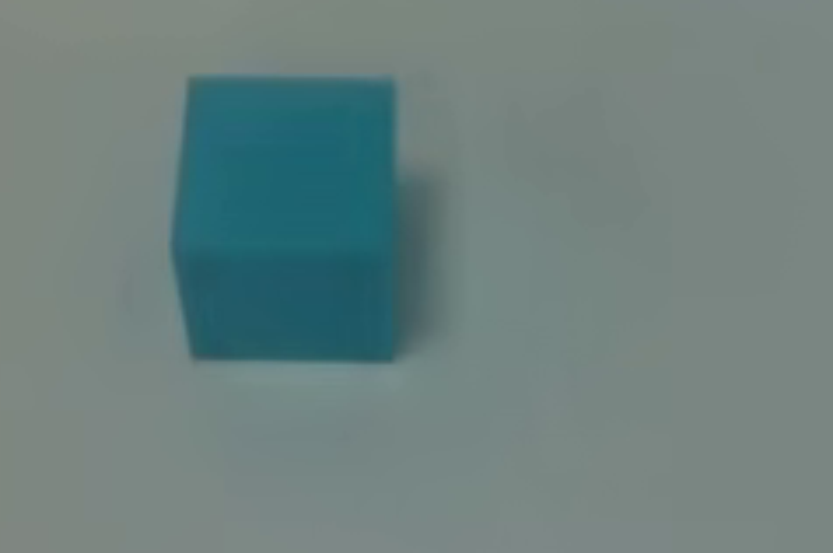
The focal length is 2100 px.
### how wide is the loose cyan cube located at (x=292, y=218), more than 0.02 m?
yes

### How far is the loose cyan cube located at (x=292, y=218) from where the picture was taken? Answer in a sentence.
The camera sees the loose cyan cube located at (x=292, y=218) at a depth of 358 mm.

